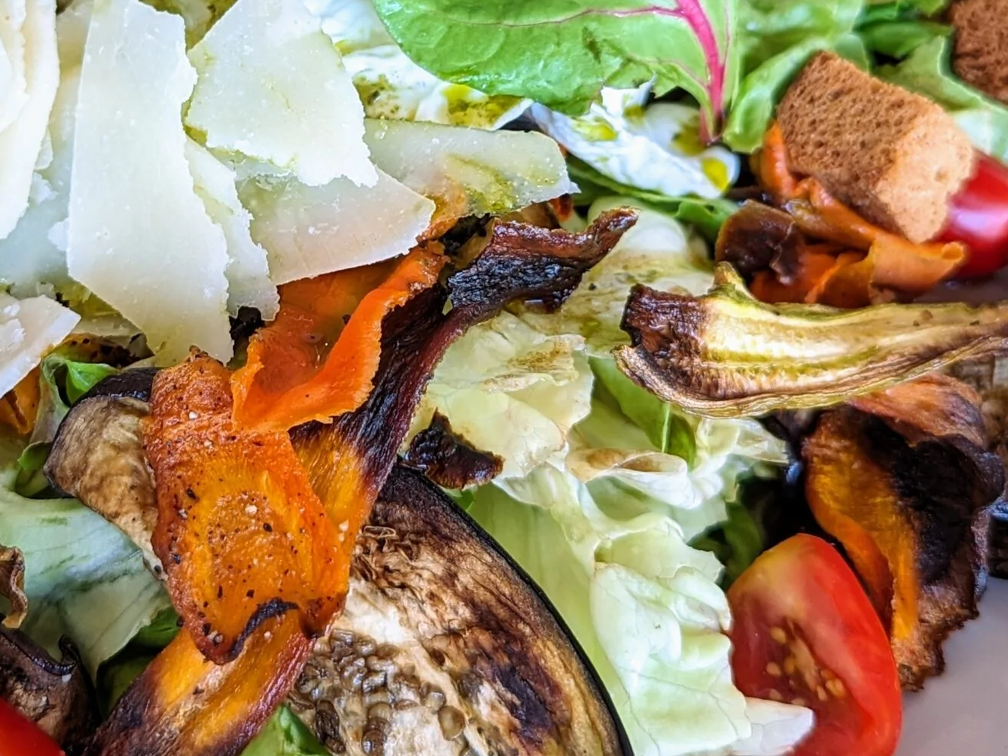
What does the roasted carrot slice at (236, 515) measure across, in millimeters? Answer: 21 mm
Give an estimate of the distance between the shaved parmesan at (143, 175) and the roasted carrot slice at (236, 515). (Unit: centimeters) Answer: 5.4 cm
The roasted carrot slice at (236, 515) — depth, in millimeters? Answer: 265 mm
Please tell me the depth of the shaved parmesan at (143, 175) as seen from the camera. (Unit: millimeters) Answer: 294 mm
